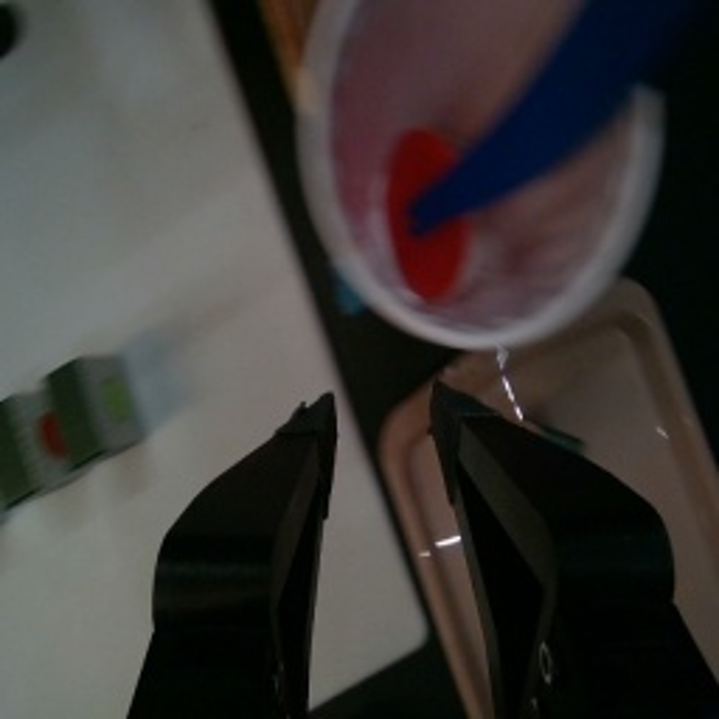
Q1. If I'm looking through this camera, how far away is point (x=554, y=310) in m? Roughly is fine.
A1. 0.13 m

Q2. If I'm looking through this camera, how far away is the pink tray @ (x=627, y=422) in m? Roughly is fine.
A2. 0.22 m

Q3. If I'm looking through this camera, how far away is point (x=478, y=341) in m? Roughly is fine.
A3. 0.13 m

